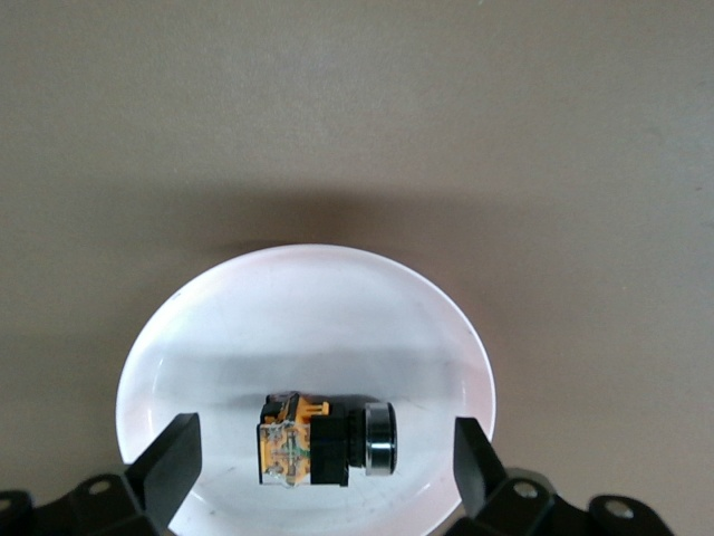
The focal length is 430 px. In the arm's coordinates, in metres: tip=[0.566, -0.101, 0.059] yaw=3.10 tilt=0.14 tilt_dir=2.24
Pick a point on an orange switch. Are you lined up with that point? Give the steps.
Orange switch: at (325, 439)
Where the gripper would land: (326, 360)
Error right in the image: about -0.002 m
Error up in the image: about -0.028 m
Image right, in the arm's axes = (cos(yaw), sin(yaw)) = (cos(3.10), sin(3.10)) = (-0.999, 0.042)
Image up, in the arm's axes = (-sin(yaw), cos(yaw)) = (-0.042, -0.999)
Move = error right * image right + error up * image up = -0.002 * (-0.999, 0.042) + (-0.028) * (-0.042, -0.999) = (0.003, 0.028) m
Goal = tip + move = (0.566, -0.101) + (0.003, 0.028) = (0.569, -0.073) m
Length of the move = sqrt(0.003^2 + 0.028^2) = 0.028 m
Lined up (within 0.02 m)? 0.028 >= 0.02, so no
